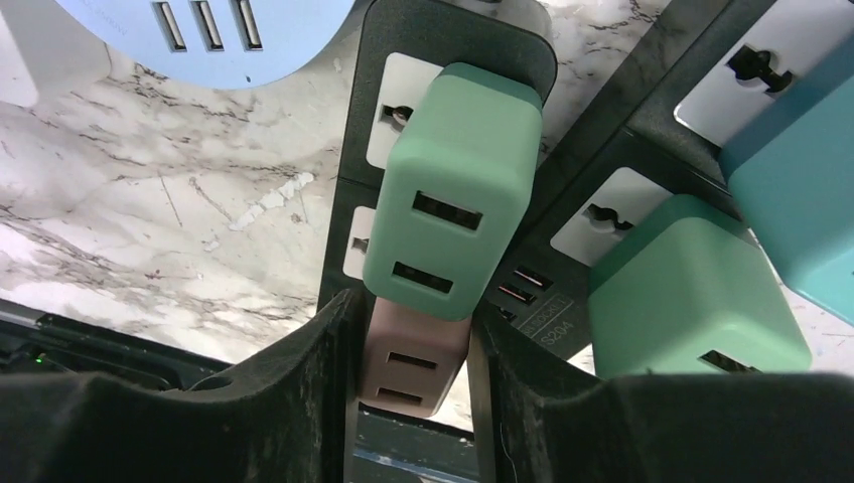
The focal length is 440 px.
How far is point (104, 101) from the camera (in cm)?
17.6
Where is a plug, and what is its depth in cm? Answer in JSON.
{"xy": [454, 191], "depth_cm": 8.1}
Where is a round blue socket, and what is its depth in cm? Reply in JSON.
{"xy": [224, 44], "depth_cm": 11.8}
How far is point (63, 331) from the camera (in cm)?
31.4
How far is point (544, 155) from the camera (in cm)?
15.1
